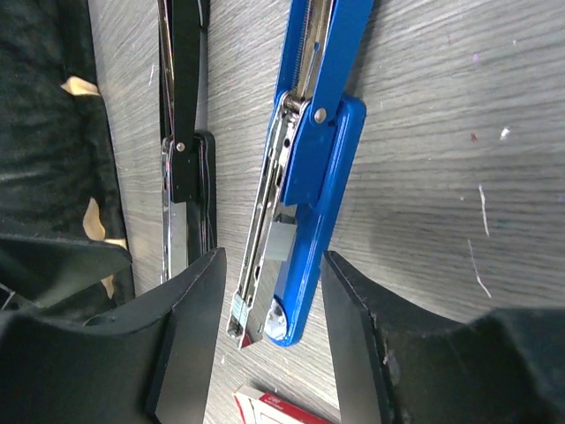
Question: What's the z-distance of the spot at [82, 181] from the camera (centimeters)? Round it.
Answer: 48 cm

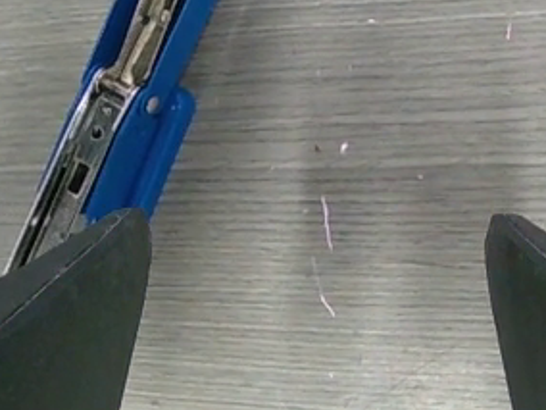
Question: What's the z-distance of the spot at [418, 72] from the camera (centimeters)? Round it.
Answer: 23 cm

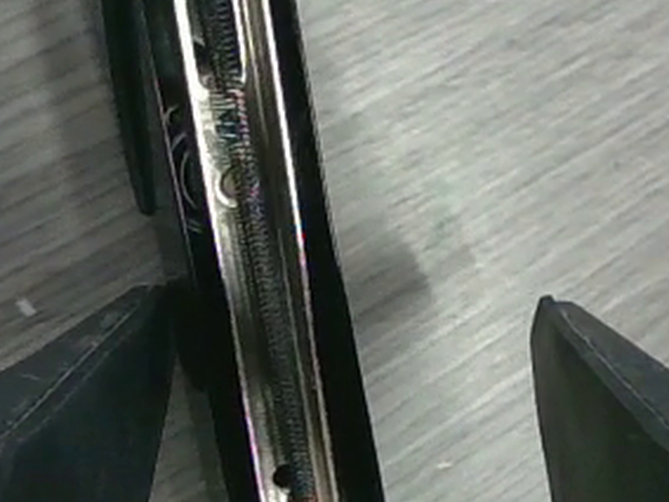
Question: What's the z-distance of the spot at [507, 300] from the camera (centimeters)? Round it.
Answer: 18 cm

